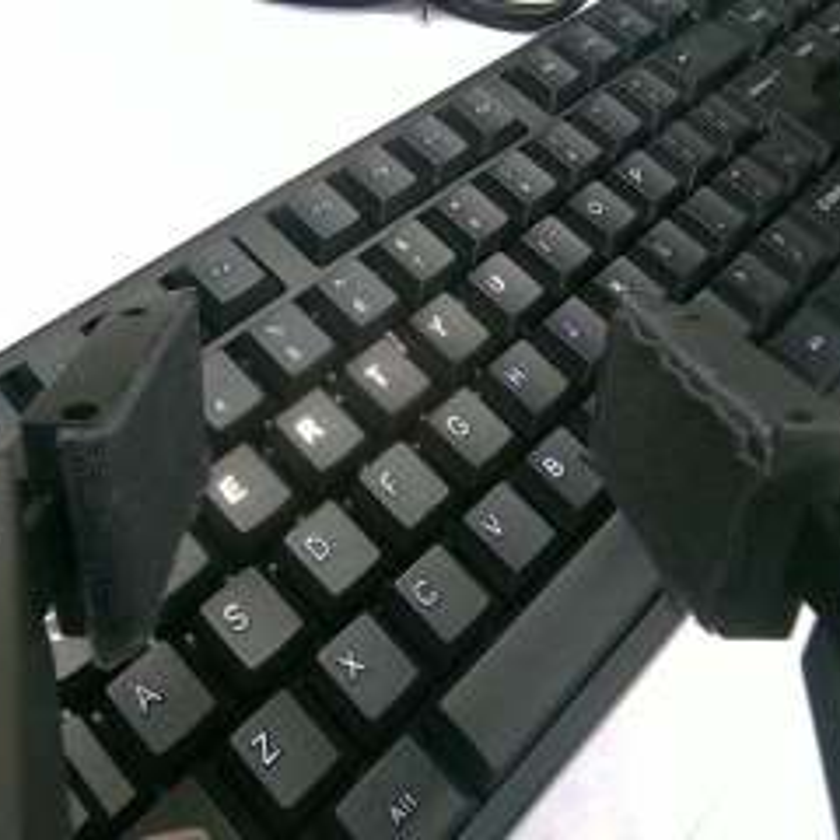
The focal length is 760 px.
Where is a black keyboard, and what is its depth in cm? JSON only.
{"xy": [761, 159], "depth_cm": 20.3}
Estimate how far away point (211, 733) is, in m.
0.123
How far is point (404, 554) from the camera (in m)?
0.142
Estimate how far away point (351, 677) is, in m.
0.127
